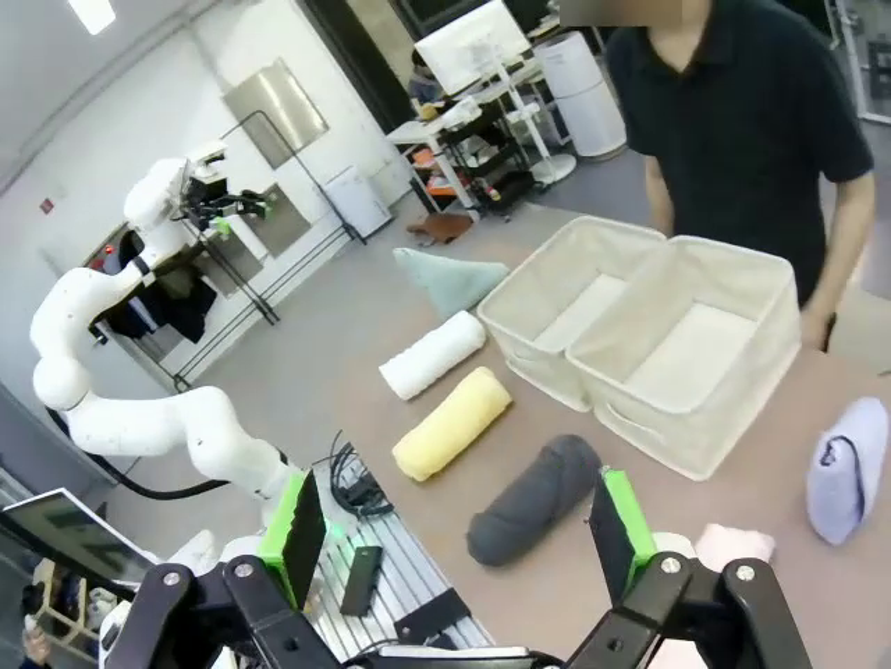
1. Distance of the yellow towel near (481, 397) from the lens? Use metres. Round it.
0.82 metres.
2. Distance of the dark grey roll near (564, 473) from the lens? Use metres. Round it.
0.63 metres.
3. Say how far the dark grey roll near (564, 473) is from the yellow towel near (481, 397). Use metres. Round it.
0.23 metres.
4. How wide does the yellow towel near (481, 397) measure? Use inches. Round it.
3 inches.
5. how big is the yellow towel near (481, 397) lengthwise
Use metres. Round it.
0.21 metres.
